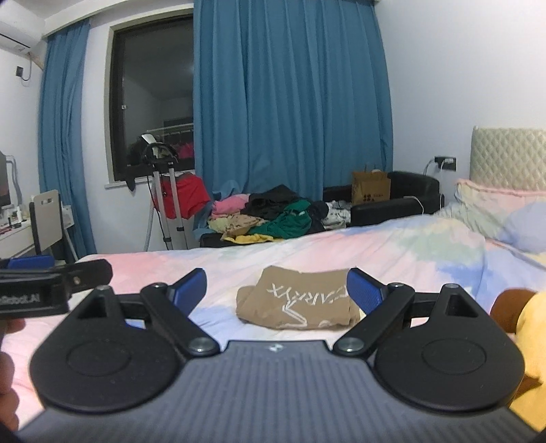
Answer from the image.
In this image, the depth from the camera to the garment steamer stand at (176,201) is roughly 1.5 metres.
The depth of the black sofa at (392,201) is 1.4 metres.
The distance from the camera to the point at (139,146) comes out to 1.9 metres.
